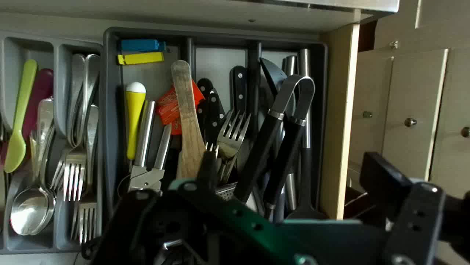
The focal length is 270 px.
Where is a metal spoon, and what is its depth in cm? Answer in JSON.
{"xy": [33, 205], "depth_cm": 39.2}
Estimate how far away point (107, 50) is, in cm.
37.4
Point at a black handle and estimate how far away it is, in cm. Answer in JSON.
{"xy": [288, 153], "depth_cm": 41.9}
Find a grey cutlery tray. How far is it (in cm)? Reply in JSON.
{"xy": [23, 47], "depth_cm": 38.7}
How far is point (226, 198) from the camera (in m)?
0.419
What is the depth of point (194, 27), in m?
0.422
